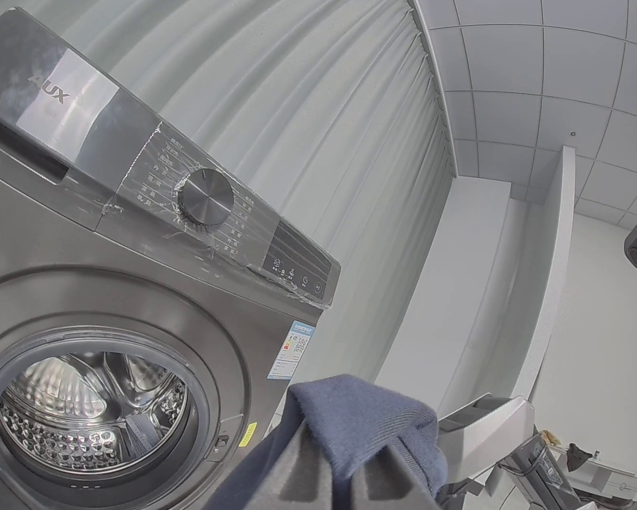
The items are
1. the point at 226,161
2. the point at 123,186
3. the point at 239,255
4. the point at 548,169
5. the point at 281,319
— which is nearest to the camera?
the point at 123,186

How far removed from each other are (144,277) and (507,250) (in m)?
3.175

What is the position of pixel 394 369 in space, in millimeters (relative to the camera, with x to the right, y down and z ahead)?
(757, 1153, 2295)

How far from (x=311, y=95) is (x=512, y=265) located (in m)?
2.651

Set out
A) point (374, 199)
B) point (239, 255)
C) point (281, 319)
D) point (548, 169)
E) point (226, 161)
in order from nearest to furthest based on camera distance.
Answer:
point (239, 255) < point (281, 319) < point (226, 161) < point (374, 199) < point (548, 169)

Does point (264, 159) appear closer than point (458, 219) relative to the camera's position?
Yes

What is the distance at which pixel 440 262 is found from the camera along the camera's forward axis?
2.550 m

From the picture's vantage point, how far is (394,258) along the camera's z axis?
6.498 feet

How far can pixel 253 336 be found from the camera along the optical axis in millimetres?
360

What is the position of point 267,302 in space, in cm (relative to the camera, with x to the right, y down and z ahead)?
(-7.5, 6.9, 36.4)

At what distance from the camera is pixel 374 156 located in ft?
4.848

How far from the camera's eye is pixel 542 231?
2.123 m

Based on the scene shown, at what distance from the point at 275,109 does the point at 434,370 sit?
2.464 meters

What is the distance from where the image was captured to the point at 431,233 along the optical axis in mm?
2615

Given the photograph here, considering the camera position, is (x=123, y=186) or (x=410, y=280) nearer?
(x=123, y=186)

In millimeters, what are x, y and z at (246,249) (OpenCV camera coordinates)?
(-92, -8, 314)

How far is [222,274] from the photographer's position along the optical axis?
29.9 centimetres

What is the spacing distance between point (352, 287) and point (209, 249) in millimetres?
1388

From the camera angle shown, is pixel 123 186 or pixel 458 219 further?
pixel 458 219

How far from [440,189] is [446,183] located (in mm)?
245

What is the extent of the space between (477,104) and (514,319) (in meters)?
2.143

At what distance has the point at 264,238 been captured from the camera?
337 millimetres

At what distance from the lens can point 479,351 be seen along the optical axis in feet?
6.872
